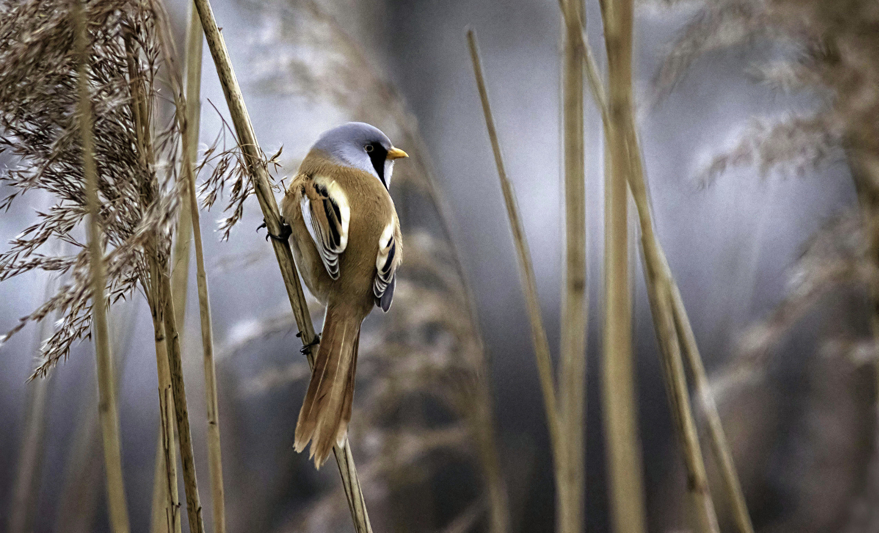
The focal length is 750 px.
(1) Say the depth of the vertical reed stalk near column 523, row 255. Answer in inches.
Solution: about 11.6 inches
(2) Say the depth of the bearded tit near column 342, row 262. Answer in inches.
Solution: about 12.4 inches
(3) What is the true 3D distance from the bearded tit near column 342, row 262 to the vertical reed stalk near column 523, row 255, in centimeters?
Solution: about 7.6 centimeters
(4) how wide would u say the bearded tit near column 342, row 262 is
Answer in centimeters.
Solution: about 4.2 centimeters
